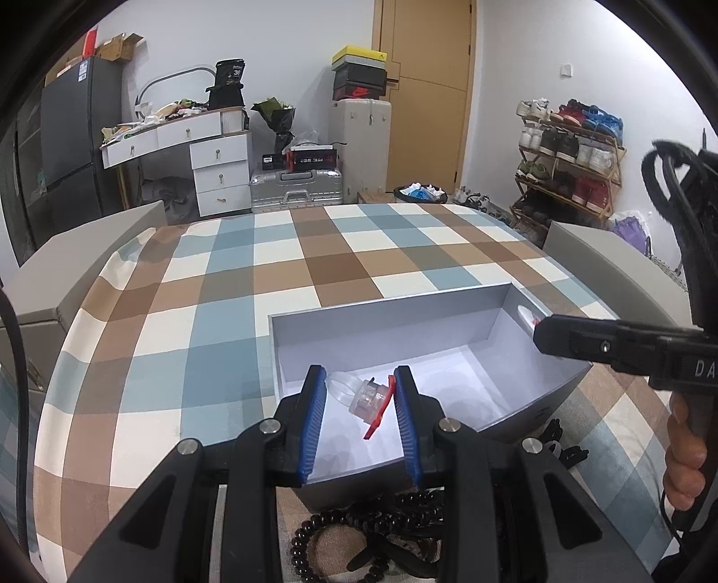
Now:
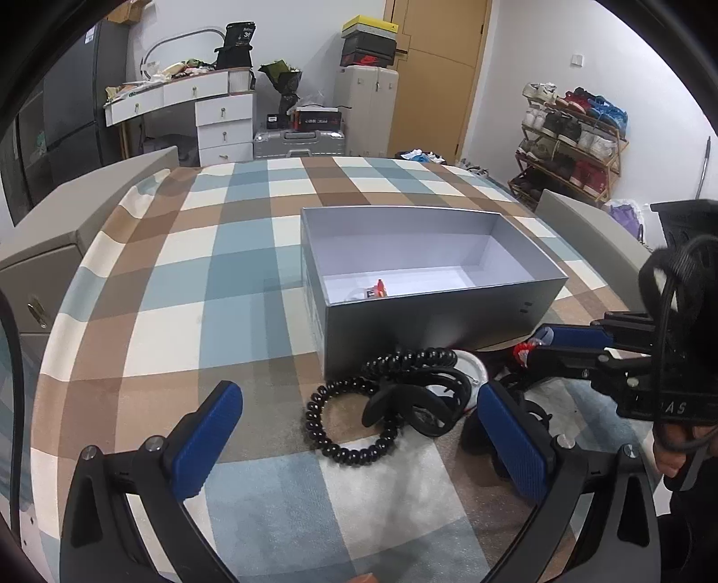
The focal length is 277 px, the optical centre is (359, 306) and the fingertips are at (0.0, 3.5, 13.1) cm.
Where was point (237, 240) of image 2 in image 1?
[216, 326]
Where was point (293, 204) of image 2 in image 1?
[278, 276]
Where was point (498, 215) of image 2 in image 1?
[509, 284]
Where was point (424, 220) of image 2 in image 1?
[420, 304]
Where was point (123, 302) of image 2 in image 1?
[103, 398]
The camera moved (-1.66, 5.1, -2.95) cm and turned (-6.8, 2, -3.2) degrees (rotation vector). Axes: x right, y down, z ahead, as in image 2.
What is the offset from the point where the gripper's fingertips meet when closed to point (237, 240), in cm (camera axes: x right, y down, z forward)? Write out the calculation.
Same point in image 1: (216, 326)
Lens distortion: too large to triangulate
Depth: about 25.5 cm
Right of the camera: about -12.3 cm
Down from the camera: about -6.7 cm
Offset = (right, down, depth) - fingertips = (-12.3, -6.7, 25.5) - (0.0, 3.5, 13.1) = (-12.3, -10.2, 12.4) cm
Between the fingers? no
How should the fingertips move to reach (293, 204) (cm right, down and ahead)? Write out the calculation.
Same point in image 1: (278, 276)
Lens distortion: too large to triangulate
Depth: about 32.2 cm
Right of the camera: about -8.2 cm
Down from the camera: about -12.7 cm
Offset = (right, down, depth) - fingertips = (-8.2, -12.7, 32.2) - (0.0, 3.5, 13.1) = (-8.2, -16.2, 19.1) cm
Between the fingers? no
